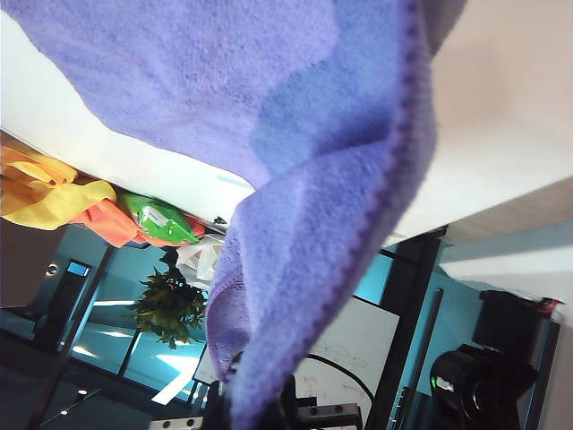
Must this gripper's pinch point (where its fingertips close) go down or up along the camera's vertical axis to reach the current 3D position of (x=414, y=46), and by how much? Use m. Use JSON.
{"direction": "up", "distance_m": 0.083}

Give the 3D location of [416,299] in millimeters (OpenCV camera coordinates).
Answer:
(984, 675, 3210)

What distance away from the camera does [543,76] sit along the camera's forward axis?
11.7cm

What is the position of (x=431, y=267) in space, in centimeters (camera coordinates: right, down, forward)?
(112.4, 43.2, 329.1)

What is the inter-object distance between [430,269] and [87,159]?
3076 mm

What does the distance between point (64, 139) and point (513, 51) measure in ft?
1.74

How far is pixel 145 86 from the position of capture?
0.709 ft

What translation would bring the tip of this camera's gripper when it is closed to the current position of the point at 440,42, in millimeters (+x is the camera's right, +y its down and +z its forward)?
(52, -87, 23)

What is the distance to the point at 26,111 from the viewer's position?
1.409 feet

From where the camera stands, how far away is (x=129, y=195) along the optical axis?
807 mm

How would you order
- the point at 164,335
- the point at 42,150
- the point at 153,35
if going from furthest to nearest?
1. the point at 164,335
2. the point at 42,150
3. the point at 153,35

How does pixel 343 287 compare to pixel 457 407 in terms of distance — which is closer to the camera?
pixel 343 287

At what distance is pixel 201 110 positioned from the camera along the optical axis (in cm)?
21.3

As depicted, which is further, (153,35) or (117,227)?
(117,227)

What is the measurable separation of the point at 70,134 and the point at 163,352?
4.69m

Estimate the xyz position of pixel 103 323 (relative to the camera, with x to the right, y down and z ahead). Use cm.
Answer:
(-204.1, 119.3, 443.8)

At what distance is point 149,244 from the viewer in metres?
0.97

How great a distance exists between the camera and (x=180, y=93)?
0.644ft

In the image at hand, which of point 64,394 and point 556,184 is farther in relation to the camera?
point 64,394

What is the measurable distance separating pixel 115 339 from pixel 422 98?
5075 millimetres

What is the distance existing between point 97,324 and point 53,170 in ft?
14.03

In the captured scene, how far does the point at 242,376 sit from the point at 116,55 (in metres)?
0.17

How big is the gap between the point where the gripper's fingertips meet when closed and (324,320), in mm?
22

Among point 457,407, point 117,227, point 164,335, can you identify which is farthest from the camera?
point 164,335

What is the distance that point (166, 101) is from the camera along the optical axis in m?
0.22

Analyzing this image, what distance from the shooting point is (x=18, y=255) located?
0.95m

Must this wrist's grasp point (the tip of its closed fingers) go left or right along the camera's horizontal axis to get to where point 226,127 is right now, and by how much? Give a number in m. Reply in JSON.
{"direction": "left", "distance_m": 0.029}
